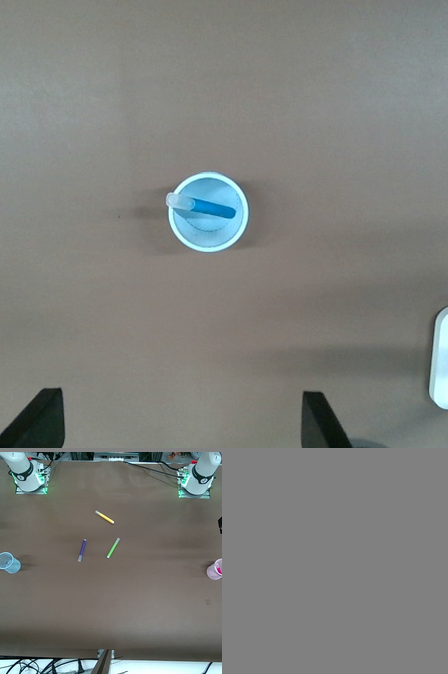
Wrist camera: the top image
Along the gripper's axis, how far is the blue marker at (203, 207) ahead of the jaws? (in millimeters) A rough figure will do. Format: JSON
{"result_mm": 330}
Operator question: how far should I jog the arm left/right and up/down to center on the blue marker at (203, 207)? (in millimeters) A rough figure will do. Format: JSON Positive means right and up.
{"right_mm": 2, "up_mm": 77}
